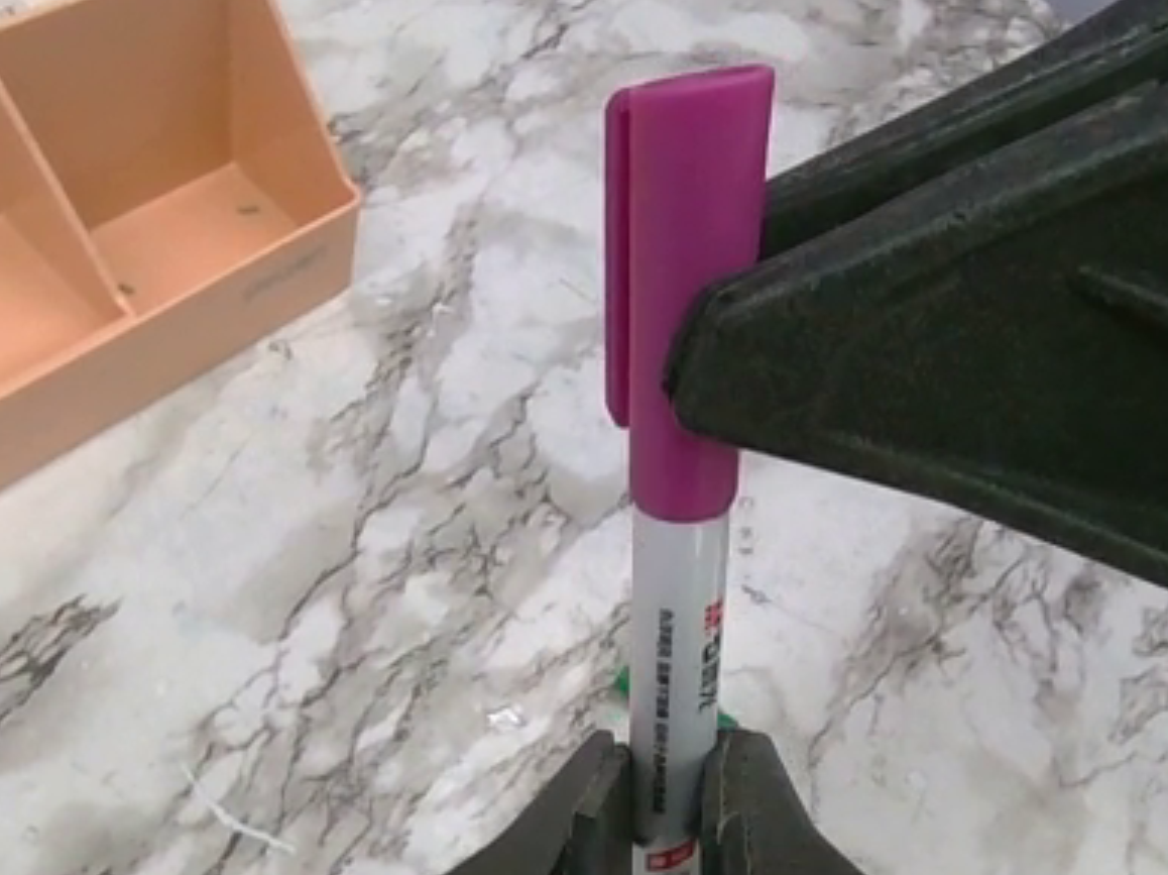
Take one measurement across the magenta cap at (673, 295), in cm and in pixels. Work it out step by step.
True size ~ 4.0 cm
Opposite edges: (656, 517), (691, 73)
Size in the image = sqrt((691 - 656)**2 + (517 - 73)**2) = 445 px
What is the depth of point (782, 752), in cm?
39.3
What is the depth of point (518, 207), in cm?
44.6
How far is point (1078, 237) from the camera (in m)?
0.102
